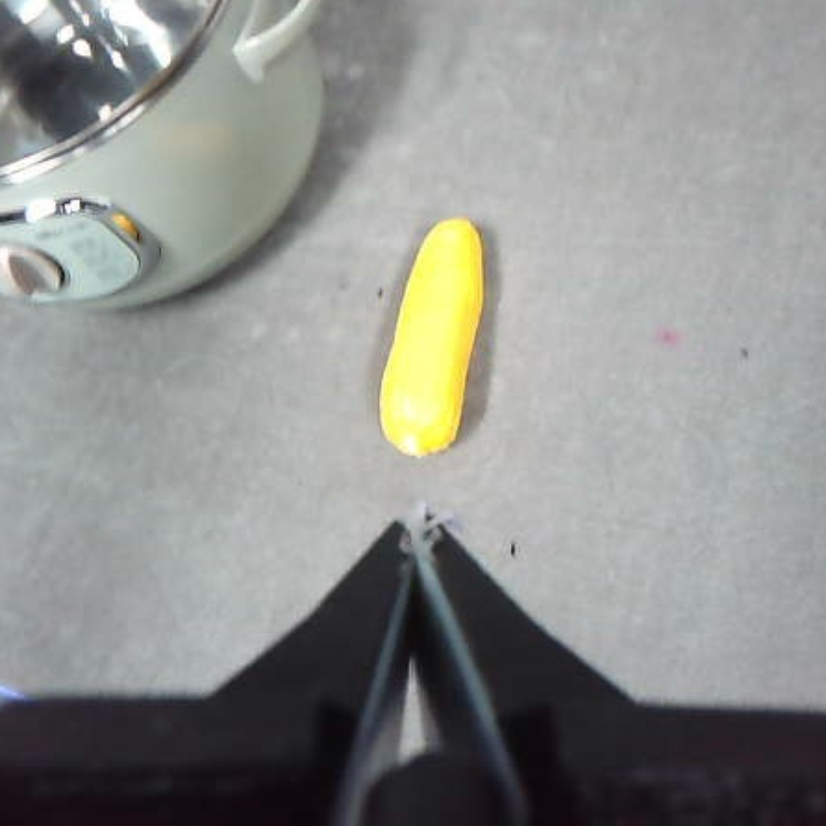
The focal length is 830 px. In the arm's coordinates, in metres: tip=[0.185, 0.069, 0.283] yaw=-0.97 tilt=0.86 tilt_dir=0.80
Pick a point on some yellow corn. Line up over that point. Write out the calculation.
Yellow corn: pixel (423, 382)
Where the gripper would land: (561, 730)
Offset right in the image ≈ -0.053 m
Offset up in the image ≈ 0.154 m
Image right, in the arm's axes = (cos(yaw), sin(yaw)) = (cos(-0.97), sin(-0.97)) = (0.565, -0.825)
Image up, in the arm's axes = (-sin(yaw), cos(yaw)) = (0.825, 0.565)
Move = offset right × image right + offset up × image up = -0.053 × (0.565, -0.825) + 0.154 × (0.825, 0.565) = (0.097, 0.131) m
Goal = tip + move = (0.185, 0.069) + (0.097, 0.131) = (0.282, 0.200) m
Distance to move = √(0.097² + 0.131²) = 0.163 m
Lined up to begin with (within 0.02 m)? 0.163 ≥ 0.02, so no
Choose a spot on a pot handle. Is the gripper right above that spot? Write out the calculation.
Pot handle: pixel (254, 49)
Where the gripper would land: (561, 730)
Offset right in the image ≈ -0.118 m
Offset up in the image ≈ 0.297 m
Image right, in the arm's axes = (cos(yaw), sin(yaw)) = (cos(-0.97), sin(-0.97)) = (0.565, -0.825)
Image up, in the arm's axes = (-sin(yaw), cos(yaw)) = (0.825, 0.565)
Move = offset right × image right + offset up × image up = -0.118 × (0.565, -0.825) + 0.297 × (0.825, 0.565) = (0.178, 0.265) m
Goal = tip + move = (0.185, 0.069) + (0.178, 0.265) = (0.363, 0.334) m
Distance to move = √(0.178² + 0.265²) = 0.319 m
Lined up (within 0.02 m)? 0.319 ≥ 0.02, so no
